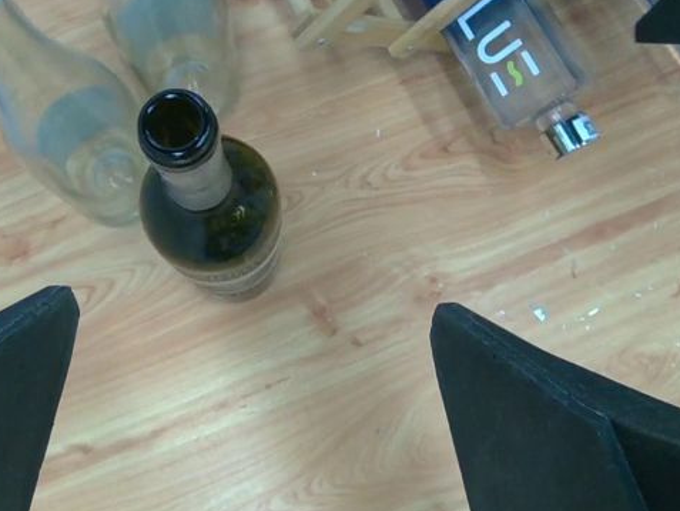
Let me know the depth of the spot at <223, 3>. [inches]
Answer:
roughly 15.3 inches
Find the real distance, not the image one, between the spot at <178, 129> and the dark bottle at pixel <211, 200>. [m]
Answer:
roughly 0.054 meters
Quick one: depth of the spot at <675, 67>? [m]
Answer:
roughly 0.553 meters
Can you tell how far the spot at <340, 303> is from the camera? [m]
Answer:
roughly 0.494 meters
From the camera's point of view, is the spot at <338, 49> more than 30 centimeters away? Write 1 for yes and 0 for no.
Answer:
1
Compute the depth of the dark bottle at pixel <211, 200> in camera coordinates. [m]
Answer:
roughly 0.262 meters
